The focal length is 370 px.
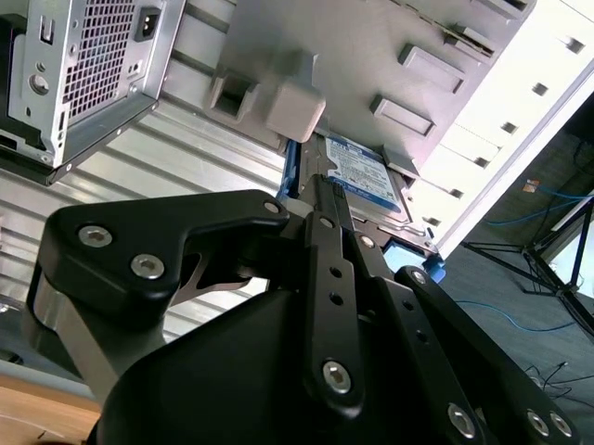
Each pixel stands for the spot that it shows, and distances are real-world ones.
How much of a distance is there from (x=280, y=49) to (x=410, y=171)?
156 mm

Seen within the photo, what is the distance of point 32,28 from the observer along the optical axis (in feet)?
0.53

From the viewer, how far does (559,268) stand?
4.158ft

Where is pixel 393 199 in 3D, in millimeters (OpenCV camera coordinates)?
(72, -15, 273)

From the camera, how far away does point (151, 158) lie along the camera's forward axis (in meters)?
0.38

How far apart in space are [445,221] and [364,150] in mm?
139

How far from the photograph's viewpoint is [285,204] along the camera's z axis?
0.13m

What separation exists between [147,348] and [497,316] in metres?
1.79

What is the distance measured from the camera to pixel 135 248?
0.251 feet

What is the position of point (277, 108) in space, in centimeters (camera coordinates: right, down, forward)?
(-1.0, -6.2, 20.3)

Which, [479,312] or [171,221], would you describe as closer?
[171,221]

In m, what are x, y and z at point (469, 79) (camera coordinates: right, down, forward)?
(0.150, -0.122, 0.315)

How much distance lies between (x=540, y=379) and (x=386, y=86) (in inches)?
81.06

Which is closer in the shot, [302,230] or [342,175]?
[302,230]

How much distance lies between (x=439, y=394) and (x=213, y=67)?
0.33 meters

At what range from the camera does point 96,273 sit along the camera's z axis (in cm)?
6.8

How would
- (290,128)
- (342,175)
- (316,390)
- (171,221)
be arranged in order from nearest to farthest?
1. (316,390)
2. (171,221)
3. (290,128)
4. (342,175)

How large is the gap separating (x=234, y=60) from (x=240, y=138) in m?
0.07

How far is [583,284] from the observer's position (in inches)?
51.83

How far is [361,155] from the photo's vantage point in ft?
1.05

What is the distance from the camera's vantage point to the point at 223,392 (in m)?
0.06

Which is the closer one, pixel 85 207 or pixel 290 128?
pixel 85 207

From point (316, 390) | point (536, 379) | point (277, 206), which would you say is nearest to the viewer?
point (316, 390)
